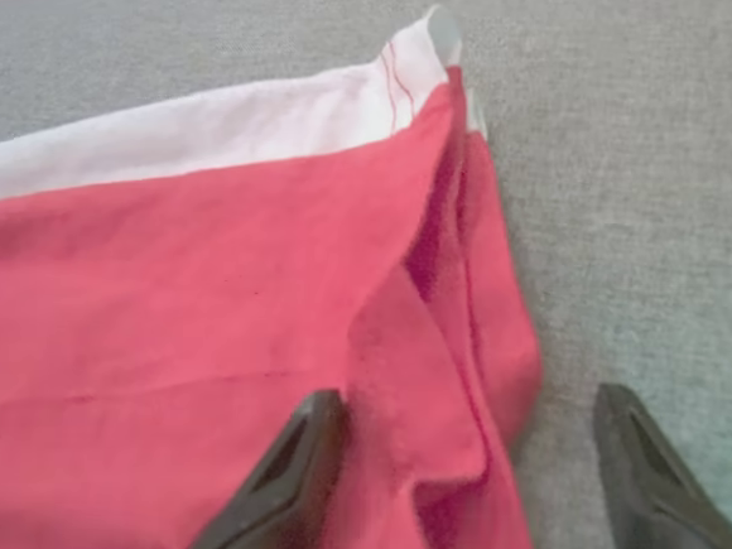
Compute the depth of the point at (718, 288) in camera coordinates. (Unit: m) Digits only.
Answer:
0.099
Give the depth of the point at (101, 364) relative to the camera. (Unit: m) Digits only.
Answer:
0.123
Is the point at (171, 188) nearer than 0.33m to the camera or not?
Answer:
Yes.
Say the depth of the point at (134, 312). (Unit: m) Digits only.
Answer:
0.130
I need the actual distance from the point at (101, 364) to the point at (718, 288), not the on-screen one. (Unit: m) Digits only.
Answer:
0.112
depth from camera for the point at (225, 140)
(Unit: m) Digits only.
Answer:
0.151
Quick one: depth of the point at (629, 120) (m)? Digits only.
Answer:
0.135
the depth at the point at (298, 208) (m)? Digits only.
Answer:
0.134
